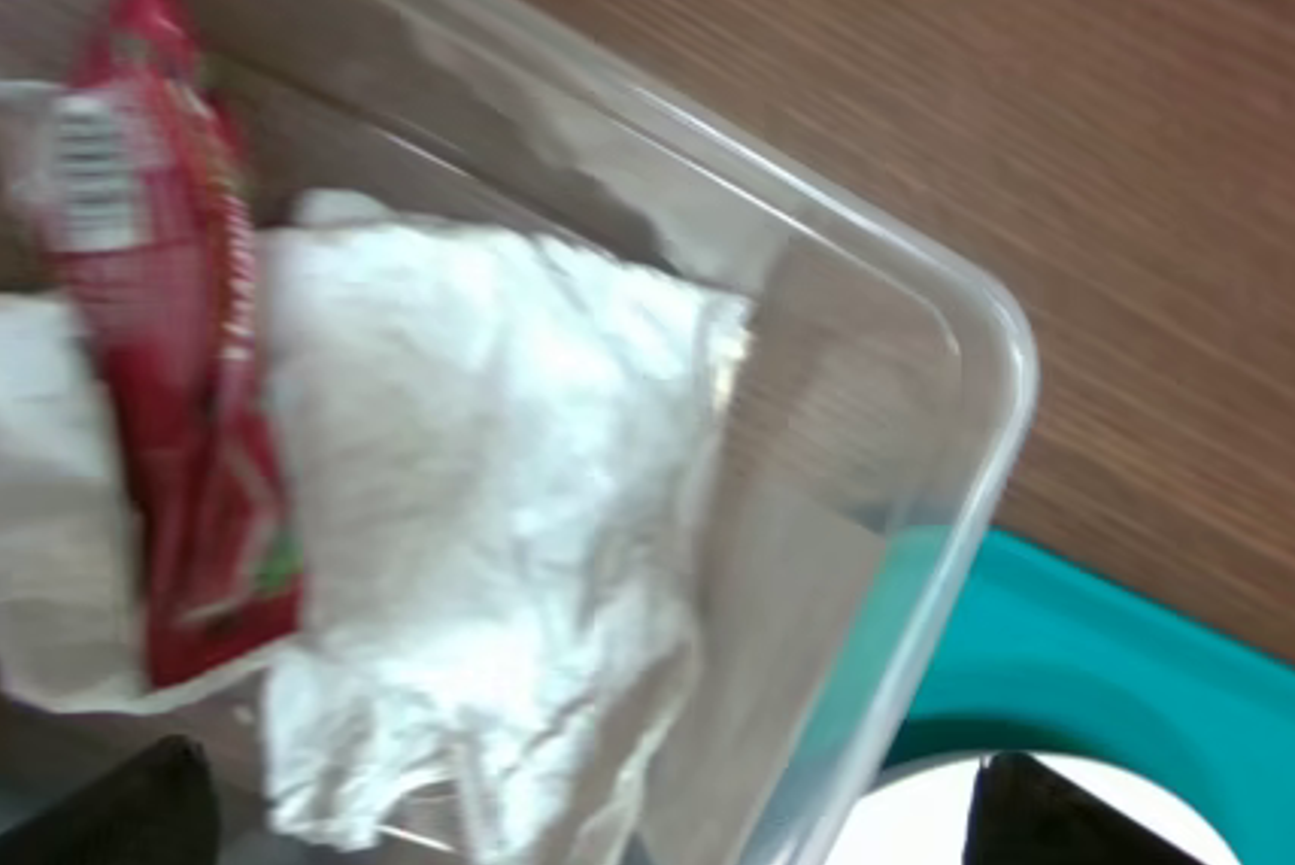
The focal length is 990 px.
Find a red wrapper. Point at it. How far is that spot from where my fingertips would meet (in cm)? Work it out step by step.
Where the fingertips would meet: at (587, 791), depth ≈ 9.5 cm
Red wrapper: at (147, 223), depth ≈ 19.7 cm
Ahead = object depth - fingertip depth = 19.7 - 9.5 = 10.2 cm
Right of the fingertips ≈ -9.0 cm
Down from the fingertips ≈ -7.8 cm
Total distance = √(ahead² + right² + down²) = √(10.2² + (-9.0)² + (-7.8)²) = 15.7 cm
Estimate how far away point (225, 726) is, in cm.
24.1
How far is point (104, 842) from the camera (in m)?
0.073
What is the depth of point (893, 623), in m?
0.162
